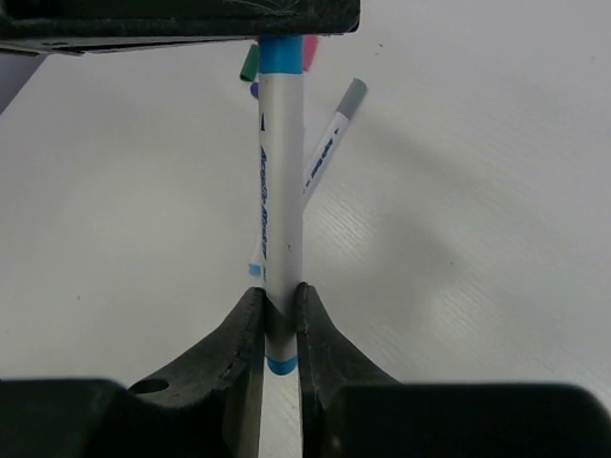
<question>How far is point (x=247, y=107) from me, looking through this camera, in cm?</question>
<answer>38.7 cm.</answer>
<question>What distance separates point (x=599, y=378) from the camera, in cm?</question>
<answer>25.3 cm.</answer>
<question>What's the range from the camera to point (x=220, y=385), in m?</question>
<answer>0.073 m.</answer>
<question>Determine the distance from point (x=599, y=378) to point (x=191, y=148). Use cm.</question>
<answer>33.2 cm.</answer>
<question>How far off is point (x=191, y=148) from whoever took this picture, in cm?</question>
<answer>39.6 cm.</answer>
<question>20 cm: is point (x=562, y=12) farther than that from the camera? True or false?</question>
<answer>True.</answer>
